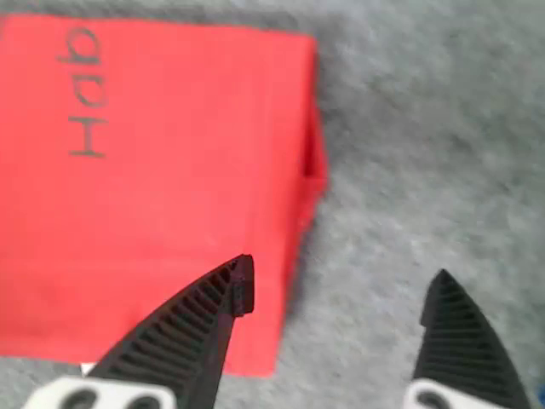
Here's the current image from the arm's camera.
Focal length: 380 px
camera range to the spot at (13, 210) ... 181 mm
camera range to the spot at (178, 37) ... 160 mm
camera range to the spot at (94, 262) ... 185 mm
camera range to the spot at (352, 263) ... 181 mm
camera range to the spot at (29, 293) ... 189 mm
camera range to the spot at (72, 25) ... 161 mm
